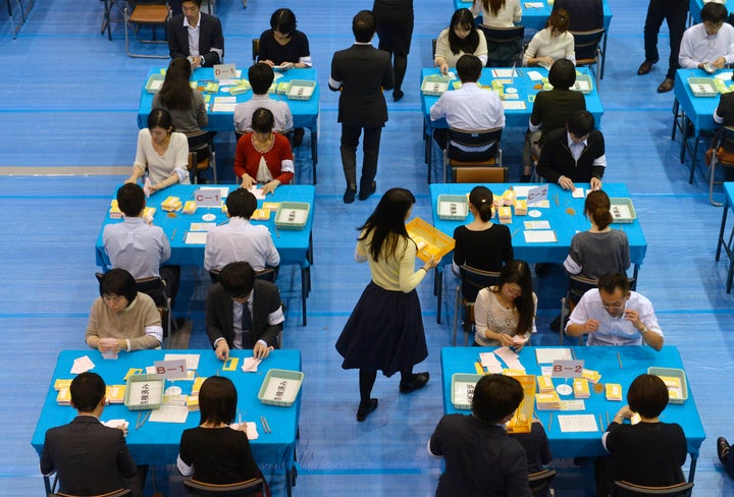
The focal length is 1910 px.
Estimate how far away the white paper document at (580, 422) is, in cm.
1051.1
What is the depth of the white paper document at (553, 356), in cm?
1142.1
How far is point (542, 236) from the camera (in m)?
13.483
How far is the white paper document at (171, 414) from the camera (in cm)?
1065.5
